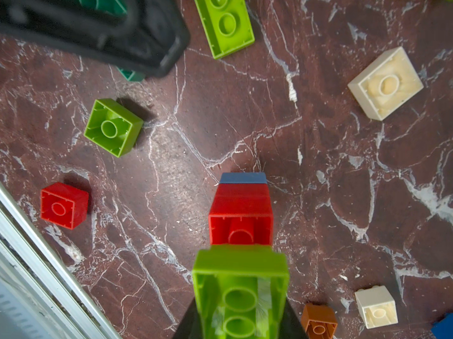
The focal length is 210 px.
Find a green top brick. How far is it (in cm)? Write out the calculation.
Location: (240, 275)
Edge pixels: (197, 307), (283, 312)
Size in pixels = sqrt((283 - 197)^2 + (312 - 307)^2) = 86 px
True size: about 3.1 cm
Depth = focal length * true size / size in pixels = 210 * 3.1 / 86 = 7.6 cm
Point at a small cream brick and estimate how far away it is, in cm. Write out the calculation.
Location: (375, 300)
Edge pixels: (359, 310), (394, 303)
Size in pixels = sqrt((394 - 359)^2 + (310 - 303)^2) = 36 px
True size: about 3.6 cm
Depth = focal length * true size / size in pixels = 210 * 3.6 / 36 = 21.0 cm
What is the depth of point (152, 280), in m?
0.26
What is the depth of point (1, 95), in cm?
19.0
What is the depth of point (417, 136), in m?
0.18
